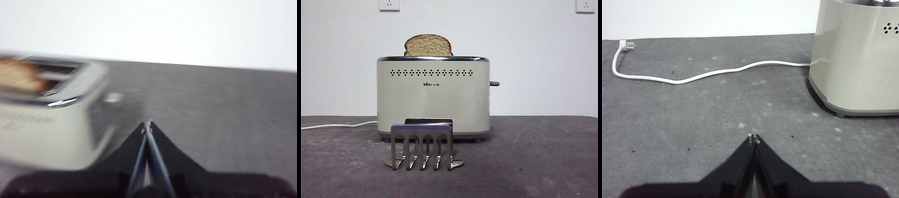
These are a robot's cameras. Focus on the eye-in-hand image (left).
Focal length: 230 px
the toaster @ (x=43, y=115)/the bread @ (x=13, y=75) closer to jaws: The toaster
